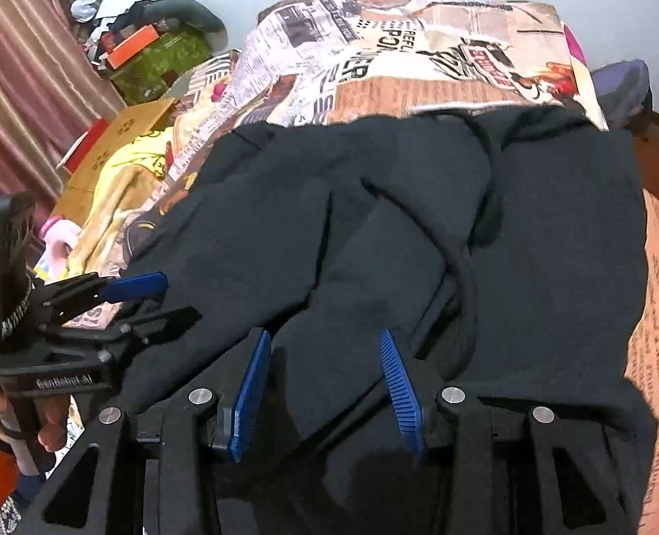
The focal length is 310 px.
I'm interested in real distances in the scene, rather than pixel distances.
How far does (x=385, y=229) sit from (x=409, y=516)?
0.15 metres

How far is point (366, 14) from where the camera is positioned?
51.7 cm

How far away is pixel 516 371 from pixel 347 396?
81 mm

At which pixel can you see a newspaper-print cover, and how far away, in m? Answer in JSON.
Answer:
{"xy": [407, 63], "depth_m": 0.332}

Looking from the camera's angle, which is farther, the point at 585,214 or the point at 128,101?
the point at 128,101

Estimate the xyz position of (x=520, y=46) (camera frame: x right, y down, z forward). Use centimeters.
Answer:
(38.3, -43.2, 41.0)

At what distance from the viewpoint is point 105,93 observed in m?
1.21

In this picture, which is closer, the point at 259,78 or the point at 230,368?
the point at 230,368

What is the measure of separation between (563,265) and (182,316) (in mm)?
228

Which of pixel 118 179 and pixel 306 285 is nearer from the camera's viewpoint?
pixel 306 285

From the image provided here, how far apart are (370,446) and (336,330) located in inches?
2.32

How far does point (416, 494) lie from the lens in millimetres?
105

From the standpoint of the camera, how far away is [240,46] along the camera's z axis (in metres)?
1.39

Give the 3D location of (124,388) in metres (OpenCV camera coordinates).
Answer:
(-0.108, 0.065, 0.130)

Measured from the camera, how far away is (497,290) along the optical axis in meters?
0.15

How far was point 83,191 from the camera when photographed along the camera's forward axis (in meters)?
0.65

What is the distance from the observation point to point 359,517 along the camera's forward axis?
0.11 m

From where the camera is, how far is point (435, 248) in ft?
0.52

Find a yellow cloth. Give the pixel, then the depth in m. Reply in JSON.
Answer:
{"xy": [125, 178], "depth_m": 0.449}
